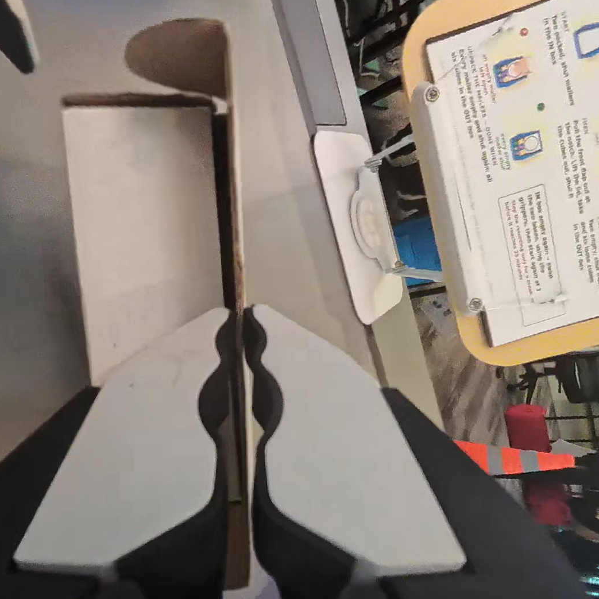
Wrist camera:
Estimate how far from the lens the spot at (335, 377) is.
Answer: 9.8 cm
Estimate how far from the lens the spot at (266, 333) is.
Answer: 11.2 cm
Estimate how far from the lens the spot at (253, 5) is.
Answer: 47.9 cm
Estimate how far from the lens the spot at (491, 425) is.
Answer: 378.8 cm
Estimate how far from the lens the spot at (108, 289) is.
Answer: 15.5 cm
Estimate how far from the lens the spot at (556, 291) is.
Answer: 47.9 cm
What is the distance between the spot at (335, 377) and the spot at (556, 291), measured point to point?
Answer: 44.8 cm
